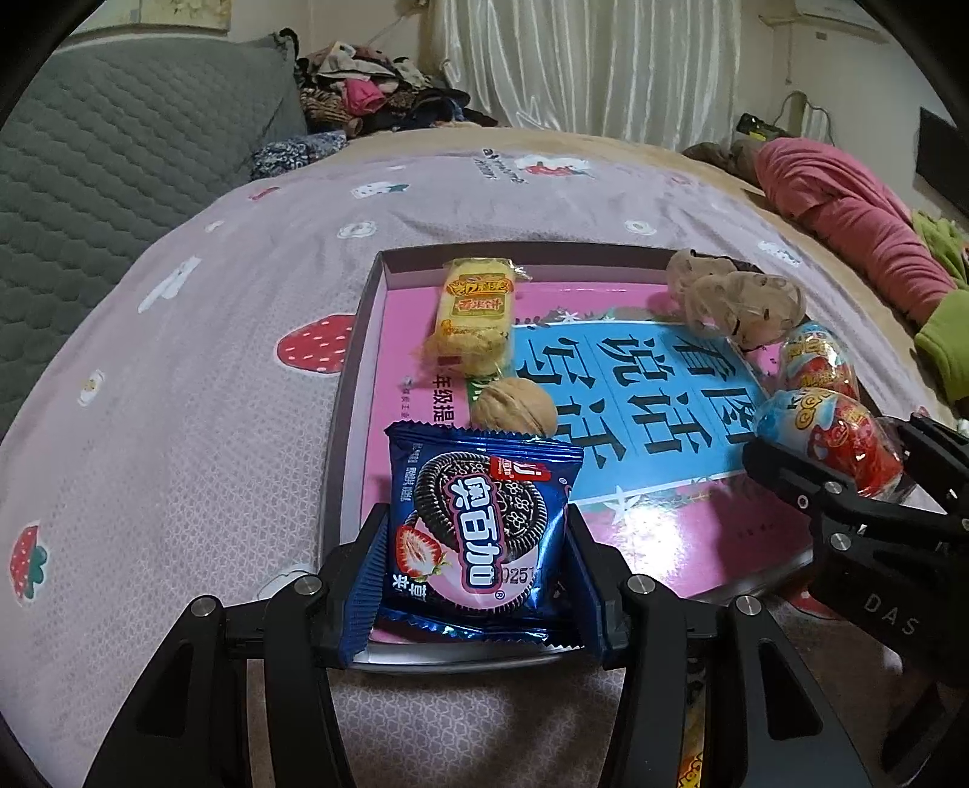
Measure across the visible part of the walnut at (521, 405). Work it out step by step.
Real span: about 3.4 cm
Edge pixels: (472, 400), (556, 410)
Span in the image = sqrt((556 - 472)^2 + (410 - 400)^2) = 85 px
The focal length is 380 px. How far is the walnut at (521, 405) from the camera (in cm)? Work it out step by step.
Depth = focal length * real span / span in the image = 380 * 3.4 / 85 = 15.2 cm
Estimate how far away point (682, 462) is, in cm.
15.1
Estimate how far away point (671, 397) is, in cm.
17.7
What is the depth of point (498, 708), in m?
0.094
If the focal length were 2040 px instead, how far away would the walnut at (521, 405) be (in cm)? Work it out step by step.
Depth = focal length * real span / span in the image = 2040 * 3.4 / 85 = 81.6 cm
